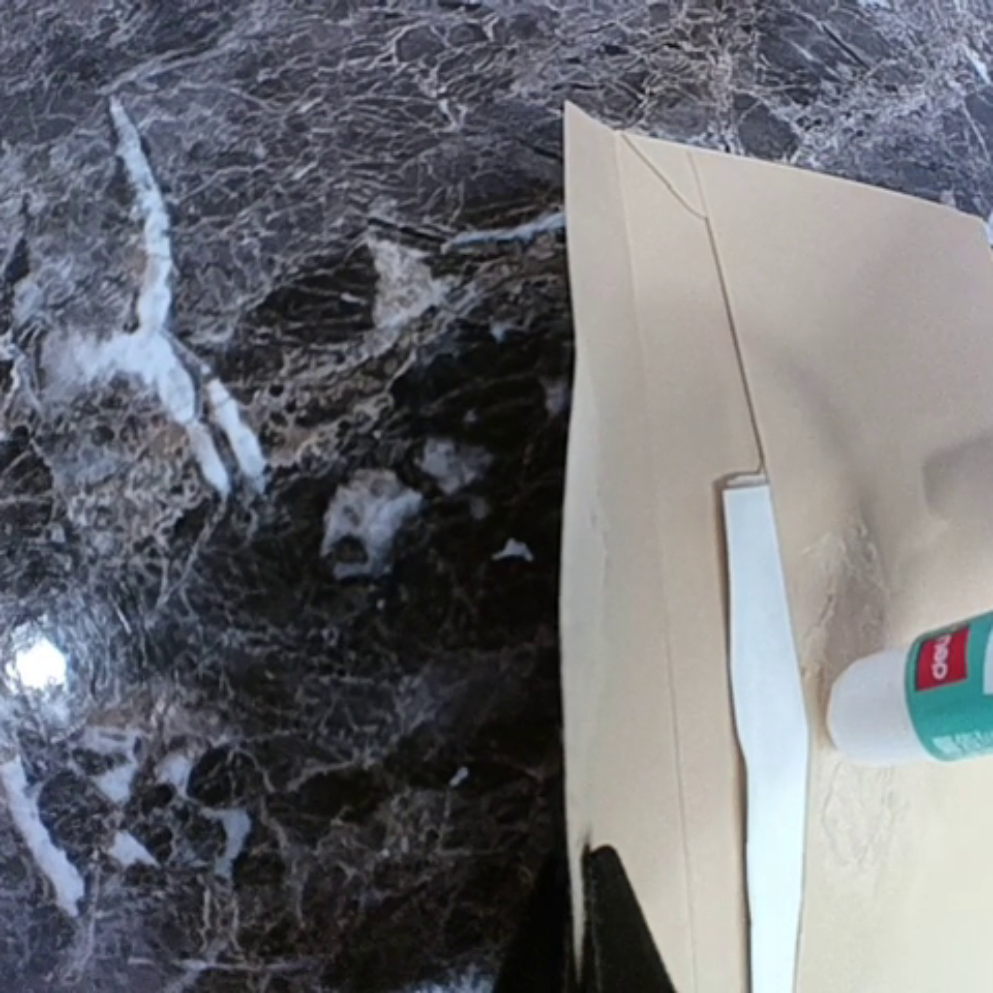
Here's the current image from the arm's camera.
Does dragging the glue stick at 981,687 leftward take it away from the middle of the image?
No.

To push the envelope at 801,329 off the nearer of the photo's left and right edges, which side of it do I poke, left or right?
Left.

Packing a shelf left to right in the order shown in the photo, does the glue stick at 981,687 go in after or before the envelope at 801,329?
After.

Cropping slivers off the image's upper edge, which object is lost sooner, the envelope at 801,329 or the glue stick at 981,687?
The envelope.

